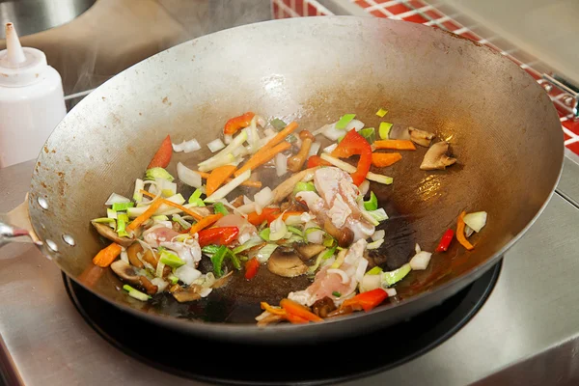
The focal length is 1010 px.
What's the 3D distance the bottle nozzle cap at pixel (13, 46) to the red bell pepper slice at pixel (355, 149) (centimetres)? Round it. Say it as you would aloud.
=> twenty-six centimetres
